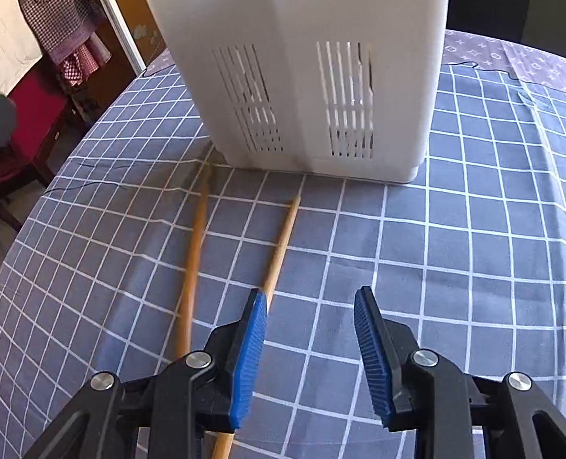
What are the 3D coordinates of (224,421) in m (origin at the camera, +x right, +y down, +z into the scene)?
(-0.015, 0.046, 0.066)

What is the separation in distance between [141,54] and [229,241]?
1248 mm

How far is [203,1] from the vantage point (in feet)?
0.372

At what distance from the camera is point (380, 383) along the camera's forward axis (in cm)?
7.6

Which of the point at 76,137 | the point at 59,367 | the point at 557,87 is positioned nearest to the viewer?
the point at 59,367

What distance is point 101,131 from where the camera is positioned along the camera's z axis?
30.8 cm

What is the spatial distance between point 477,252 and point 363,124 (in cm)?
9.5

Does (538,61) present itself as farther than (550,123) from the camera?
Yes

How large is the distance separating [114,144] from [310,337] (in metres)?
0.263

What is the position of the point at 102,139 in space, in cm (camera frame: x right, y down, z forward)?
(-19.5, -9.4, 29.7)

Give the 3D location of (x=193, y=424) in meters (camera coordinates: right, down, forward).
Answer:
(-0.020, 0.042, 0.058)

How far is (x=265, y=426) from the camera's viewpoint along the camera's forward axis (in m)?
0.133

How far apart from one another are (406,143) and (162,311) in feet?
0.547

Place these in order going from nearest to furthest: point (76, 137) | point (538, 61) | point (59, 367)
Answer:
1. point (59, 367)
2. point (538, 61)
3. point (76, 137)

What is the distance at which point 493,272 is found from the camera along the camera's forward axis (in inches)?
5.77

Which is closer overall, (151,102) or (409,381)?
(409,381)

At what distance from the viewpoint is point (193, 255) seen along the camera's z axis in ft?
0.633

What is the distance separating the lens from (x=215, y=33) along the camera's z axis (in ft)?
0.421

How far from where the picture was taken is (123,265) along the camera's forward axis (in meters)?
0.201

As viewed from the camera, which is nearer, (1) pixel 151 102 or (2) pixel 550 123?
(2) pixel 550 123

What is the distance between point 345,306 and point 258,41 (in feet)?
0.441

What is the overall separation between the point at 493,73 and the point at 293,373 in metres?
0.306

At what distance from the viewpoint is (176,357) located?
0.160 metres
